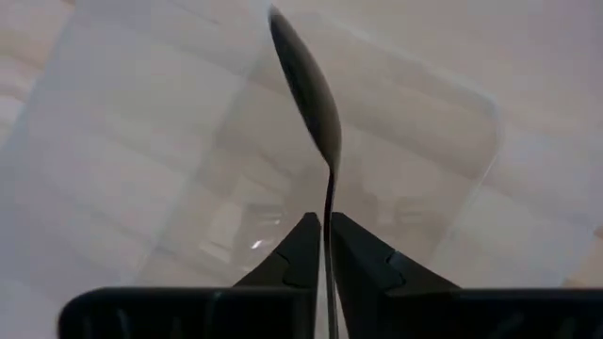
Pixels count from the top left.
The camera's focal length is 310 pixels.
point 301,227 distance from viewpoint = 91 mm.
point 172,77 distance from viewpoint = 156 mm.
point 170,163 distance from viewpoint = 155 mm.
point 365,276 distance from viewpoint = 65 mm.
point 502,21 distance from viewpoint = 139 mm.
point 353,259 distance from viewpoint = 72 mm.
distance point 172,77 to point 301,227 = 113 mm.
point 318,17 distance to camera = 148 mm.
